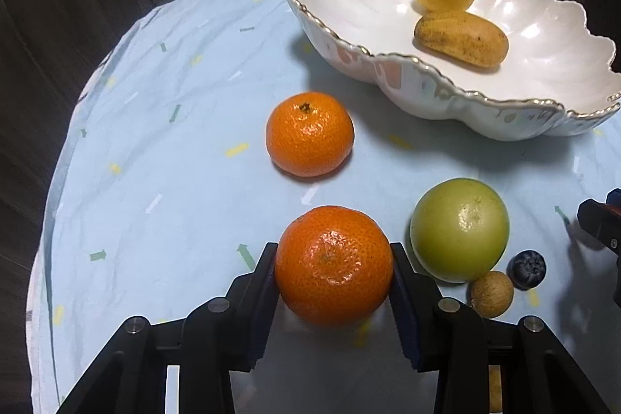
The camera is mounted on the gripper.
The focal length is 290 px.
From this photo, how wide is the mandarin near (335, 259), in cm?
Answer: Just about 4.0 centimeters.
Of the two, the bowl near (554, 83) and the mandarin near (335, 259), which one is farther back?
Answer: That would be the bowl.
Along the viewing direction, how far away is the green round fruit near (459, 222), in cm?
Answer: Its depth is about 10.8 centimeters.
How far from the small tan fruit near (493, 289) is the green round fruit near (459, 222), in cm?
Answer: Somewhere around 4.1 centimeters.
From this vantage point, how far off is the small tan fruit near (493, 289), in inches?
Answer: The depth is 4.4 inches.
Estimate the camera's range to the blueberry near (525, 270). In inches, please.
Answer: The depth is 4.8 inches.
